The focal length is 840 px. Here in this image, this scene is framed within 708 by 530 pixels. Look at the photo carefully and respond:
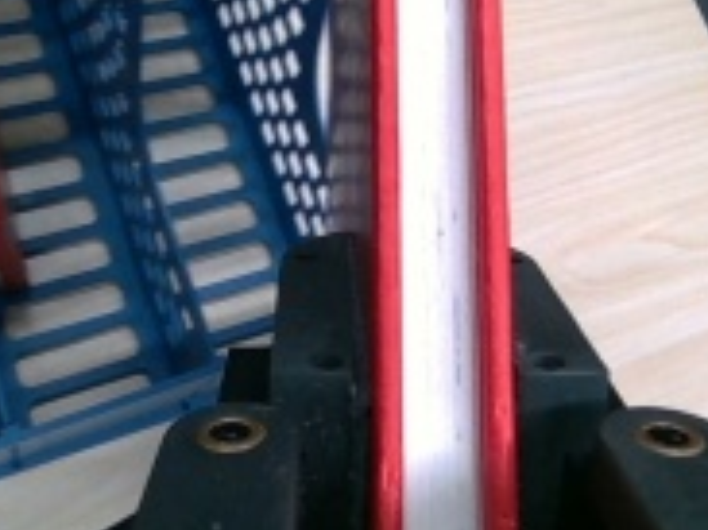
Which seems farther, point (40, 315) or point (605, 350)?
point (605, 350)

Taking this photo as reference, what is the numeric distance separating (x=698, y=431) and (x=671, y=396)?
481 mm

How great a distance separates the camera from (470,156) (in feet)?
0.29

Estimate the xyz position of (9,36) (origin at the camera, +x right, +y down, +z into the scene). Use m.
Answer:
(-0.182, -0.121, 0.439)

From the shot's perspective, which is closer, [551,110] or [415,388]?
[415,388]

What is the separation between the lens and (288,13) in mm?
388

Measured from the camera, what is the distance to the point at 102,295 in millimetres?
417

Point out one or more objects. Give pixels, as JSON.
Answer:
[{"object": "crate", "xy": [94, 90]}]

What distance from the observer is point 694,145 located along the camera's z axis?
1.942 ft

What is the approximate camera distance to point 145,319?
1.380 feet

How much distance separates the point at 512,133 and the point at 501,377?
1.559ft

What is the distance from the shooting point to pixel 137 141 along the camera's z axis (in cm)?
36.0

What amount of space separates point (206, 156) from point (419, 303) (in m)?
0.39

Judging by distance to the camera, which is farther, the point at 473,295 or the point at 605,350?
the point at 605,350

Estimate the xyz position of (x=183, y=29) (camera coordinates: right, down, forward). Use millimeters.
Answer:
(-98, -135, 478)

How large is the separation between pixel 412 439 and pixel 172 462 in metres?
0.02

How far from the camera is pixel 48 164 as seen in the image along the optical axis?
16.76 inches

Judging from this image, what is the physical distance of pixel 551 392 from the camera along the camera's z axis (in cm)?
8.2
